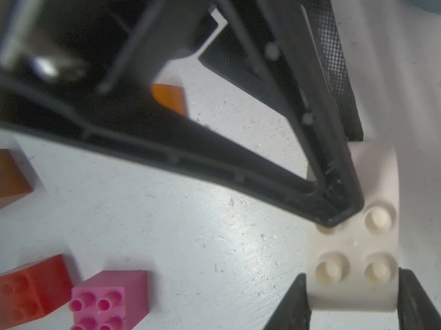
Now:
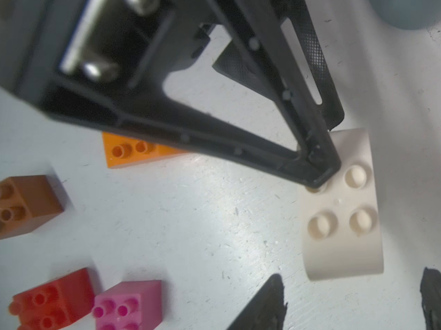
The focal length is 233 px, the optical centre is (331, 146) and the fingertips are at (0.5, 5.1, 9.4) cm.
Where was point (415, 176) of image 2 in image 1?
[426, 175]
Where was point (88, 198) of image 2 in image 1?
[61, 178]
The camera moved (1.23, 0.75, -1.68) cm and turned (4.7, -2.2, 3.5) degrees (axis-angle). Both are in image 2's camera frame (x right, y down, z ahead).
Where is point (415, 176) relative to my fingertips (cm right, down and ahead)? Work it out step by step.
Same point in image 1: (426, 175)
Lens distortion: small
Without the rotation = (426, 175) rotated by (-4.7, 2.2, -3.5) degrees = (440, 189)
Shift in x = 440 - 415 = 25 px
Pixels from centre = 440 - 331 = 109 px
Depth = (focal length * move right - pixels from centre * move ahead) / shift = (233 * 1.23 - 109 * (-1.68)) / 25 = (286.59 - (-183.12)) / 25 = 469.71 / 25 = 18.8 cm
Right of the camera ≈ 6.8 cm
Down from the camera ≈ 2.2 cm
Offset = (right, down, depth) - fingertips = (6.8, 2.2, 18.8) - (0.5, 5.1, 9.4) = (6.3, -2.9, 9.4) cm
Is that point where the fingertips would close? no
